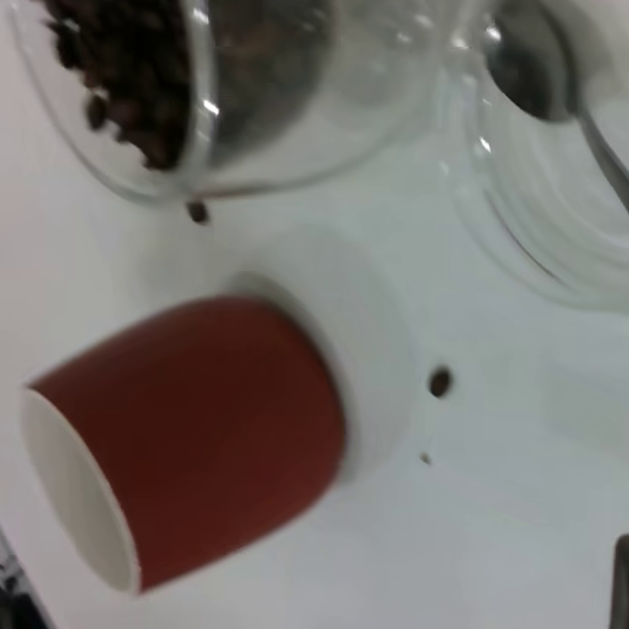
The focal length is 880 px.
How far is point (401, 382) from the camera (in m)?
0.298
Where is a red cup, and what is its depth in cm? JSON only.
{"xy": [184, 437], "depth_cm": 27.8}
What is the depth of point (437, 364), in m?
0.280
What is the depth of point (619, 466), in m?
0.241
